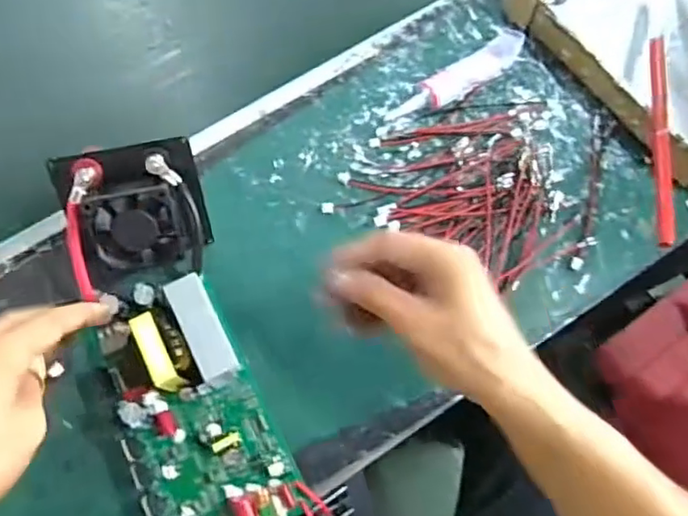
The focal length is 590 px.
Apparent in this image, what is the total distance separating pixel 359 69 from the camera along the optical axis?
1.680ft

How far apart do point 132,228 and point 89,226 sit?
0.03 metres

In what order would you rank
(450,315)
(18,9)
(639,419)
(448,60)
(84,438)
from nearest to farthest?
(450,315)
(84,438)
(448,60)
(18,9)
(639,419)

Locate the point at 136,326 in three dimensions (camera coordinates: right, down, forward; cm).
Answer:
(-13.5, 4.4, 37.3)

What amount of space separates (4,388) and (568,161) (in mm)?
435

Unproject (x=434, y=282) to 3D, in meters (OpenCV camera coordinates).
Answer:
(0.050, 0.013, 0.333)

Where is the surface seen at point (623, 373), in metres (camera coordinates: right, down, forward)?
(0.472, 0.195, 1.046)

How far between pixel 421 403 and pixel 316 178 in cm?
18.9

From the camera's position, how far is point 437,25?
529 millimetres

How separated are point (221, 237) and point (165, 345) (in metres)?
0.11

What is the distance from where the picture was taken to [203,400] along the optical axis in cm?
41.2

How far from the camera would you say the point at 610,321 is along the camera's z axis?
116.2 centimetres

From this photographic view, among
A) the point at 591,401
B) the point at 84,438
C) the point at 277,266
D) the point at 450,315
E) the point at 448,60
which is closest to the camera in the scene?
the point at 450,315

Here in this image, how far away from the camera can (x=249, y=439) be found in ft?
1.34

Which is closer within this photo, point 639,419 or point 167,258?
point 167,258

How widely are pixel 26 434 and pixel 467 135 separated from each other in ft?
1.26

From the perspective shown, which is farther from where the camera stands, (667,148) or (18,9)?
(18,9)

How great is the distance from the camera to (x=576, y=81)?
0.52 m

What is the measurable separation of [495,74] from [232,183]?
0.786ft

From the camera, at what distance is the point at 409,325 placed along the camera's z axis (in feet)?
1.08

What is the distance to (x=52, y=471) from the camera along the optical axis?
0.40 meters

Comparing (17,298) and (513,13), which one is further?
(513,13)

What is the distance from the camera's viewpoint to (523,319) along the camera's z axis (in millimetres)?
446
